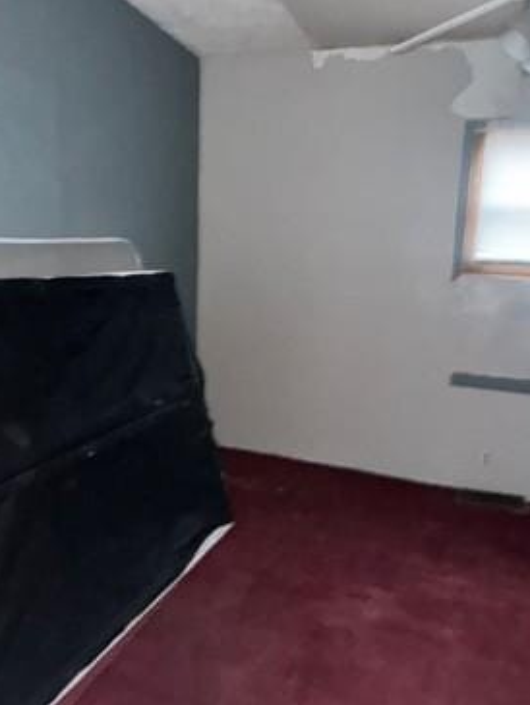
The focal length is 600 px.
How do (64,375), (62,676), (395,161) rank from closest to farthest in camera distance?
(62,676) < (64,375) < (395,161)

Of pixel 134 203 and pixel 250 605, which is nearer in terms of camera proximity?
pixel 250 605

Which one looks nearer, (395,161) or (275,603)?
(275,603)

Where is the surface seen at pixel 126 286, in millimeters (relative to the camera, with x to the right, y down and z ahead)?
(-605, -283, 2626)

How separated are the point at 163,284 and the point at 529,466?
226cm

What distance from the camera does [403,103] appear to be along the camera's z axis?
11.1 ft

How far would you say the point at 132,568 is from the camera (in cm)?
224

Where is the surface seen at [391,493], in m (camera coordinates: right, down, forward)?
(0.73, 0.82, 3.42)

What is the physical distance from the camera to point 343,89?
11.5 ft

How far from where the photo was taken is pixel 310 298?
3700 millimetres

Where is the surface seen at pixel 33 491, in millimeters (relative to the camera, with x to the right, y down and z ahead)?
(-737, 448, 1897)

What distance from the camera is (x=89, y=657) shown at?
1.92m

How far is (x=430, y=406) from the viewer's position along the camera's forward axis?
11.5 ft

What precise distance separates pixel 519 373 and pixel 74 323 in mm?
2389

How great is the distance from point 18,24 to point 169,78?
4.00 ft

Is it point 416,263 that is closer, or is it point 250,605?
point 250,605

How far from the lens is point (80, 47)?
2664mm

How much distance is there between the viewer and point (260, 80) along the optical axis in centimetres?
366

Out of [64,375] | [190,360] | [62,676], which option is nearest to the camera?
[62,676]

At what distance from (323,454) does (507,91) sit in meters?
2.30

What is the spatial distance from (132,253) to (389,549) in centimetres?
186

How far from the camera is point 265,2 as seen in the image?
9.60ft

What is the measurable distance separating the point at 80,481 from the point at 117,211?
58.7 inches
